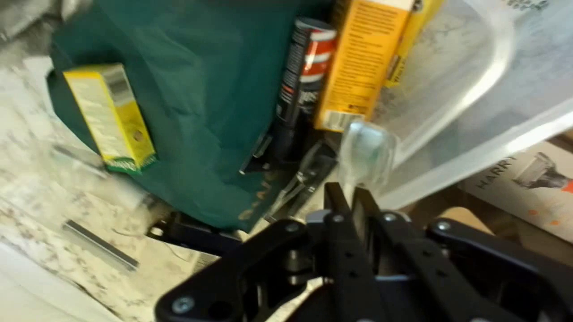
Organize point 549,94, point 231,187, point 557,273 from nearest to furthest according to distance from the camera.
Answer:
point 557,273
point 549,94
point 231,187

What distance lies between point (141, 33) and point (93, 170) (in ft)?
0.842

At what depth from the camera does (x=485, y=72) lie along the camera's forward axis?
0.632 ft

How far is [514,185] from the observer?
1.434 ft

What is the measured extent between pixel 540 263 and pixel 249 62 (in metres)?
0.217

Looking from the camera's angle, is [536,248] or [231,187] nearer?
[231,187]

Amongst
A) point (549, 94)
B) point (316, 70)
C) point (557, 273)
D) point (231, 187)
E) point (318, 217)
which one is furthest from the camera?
point (231, 187)

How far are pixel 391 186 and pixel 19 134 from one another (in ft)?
2.867

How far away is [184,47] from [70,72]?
0.483 ft

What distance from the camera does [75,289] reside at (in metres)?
1.125

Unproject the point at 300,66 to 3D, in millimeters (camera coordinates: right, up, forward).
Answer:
(10, 78, 266)

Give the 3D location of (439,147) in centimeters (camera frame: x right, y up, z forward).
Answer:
(10.4, 1.1, 22.6)

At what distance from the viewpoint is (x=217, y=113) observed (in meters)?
0.265

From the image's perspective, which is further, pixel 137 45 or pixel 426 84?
pixel 426 84

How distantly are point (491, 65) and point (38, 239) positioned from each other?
126.4cm

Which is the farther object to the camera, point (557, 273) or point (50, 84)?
point (50, 84)

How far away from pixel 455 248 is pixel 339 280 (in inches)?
2.02

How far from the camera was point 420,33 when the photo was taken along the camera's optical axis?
26.9 centimetres

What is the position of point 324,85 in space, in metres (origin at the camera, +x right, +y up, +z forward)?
(0.031, 0.066, 0.280)

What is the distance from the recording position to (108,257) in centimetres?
51.9

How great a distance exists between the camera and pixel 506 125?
196 mm

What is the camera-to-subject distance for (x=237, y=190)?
36.4 cm

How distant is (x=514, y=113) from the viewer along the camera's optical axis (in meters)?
0.197
